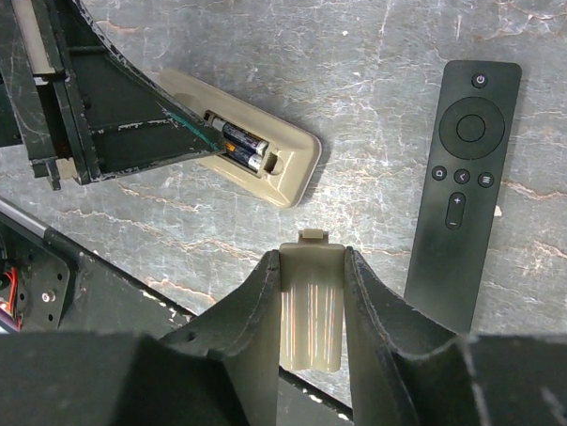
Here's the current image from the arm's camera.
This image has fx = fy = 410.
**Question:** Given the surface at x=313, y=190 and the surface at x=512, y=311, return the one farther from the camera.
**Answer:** Between the surface at x=313, y=190 and the surface at x=512, y=311, the object deeper in the scene is the surface at x=313, y=190.

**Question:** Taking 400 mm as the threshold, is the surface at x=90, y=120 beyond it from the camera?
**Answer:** no

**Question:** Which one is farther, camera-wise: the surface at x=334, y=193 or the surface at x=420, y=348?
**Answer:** Between the surface at x=420, y=348 and the surface at x=334, y=193, the one that lies farther from the camera is the surface at x=334, y=193.

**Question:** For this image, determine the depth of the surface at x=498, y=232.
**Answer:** Along the camera's viewing axis, the surface at x=498, y=232 is 211 mm out.

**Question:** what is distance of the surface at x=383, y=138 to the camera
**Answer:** The estimated depth of the surface at x=383, y=138 from the camera is 236 mm.

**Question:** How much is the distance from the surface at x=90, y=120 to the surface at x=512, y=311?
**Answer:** The Euclidean distance from the surface at x=90, y=120 to the surface at x=512, y=311 measures 241 mm.

